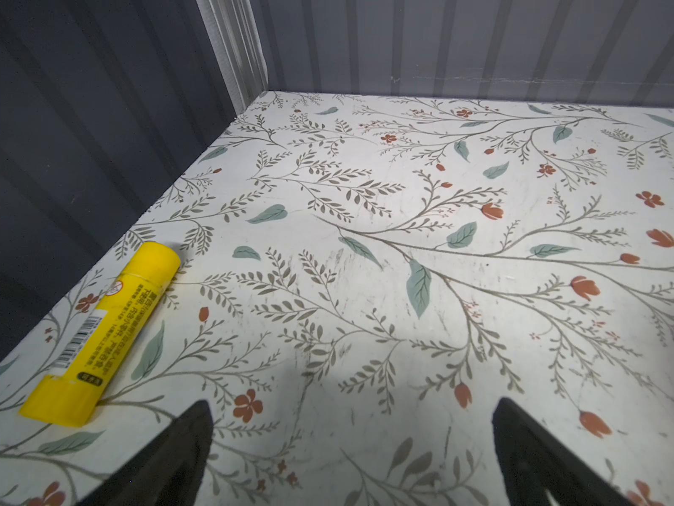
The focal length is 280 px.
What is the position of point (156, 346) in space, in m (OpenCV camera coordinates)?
(-0.105, 0.051, 0.172)

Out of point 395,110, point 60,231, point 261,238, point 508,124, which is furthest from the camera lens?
point 395,110

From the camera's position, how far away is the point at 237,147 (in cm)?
30.2

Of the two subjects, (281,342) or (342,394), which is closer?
(342,394)

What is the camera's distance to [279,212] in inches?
9.19

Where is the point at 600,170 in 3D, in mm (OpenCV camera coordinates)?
(218, -63, 223)

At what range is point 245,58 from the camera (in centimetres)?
39.8

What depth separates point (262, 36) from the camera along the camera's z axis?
0.389 meters

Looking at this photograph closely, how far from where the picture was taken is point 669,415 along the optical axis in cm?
12.0

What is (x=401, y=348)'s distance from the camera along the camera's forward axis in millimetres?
154

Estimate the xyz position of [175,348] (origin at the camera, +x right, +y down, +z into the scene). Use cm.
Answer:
(-9.4, 5.2, 17.0)

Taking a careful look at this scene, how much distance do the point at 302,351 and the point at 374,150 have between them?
0.193m

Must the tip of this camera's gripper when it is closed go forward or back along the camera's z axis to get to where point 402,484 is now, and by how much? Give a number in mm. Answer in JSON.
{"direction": "forward", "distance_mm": 25}

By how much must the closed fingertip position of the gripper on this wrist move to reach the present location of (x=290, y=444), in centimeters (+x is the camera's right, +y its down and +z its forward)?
(-2.6, 3.2, 3.9)

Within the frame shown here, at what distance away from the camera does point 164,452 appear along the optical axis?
0.074 metres

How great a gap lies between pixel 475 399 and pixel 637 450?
0.066 metres

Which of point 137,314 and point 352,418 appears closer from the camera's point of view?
point 352,418

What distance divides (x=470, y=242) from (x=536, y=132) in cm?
16.1

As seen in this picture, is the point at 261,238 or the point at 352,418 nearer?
the point at 352,418

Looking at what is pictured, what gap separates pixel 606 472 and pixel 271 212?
23.6 cm

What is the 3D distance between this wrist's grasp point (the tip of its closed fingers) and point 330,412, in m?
0.051

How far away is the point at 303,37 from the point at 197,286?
0.342m

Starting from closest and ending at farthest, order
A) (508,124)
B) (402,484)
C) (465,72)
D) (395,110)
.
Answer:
1. (402,484)
2. (508,124)
3. (395,110)
4. (465,72)

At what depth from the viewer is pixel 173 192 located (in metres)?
0.264

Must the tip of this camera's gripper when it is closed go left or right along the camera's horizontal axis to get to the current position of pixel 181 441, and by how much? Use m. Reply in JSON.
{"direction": "left", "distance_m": 0.047}

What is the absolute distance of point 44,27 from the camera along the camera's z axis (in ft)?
0.719

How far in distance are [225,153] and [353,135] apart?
13.3cm
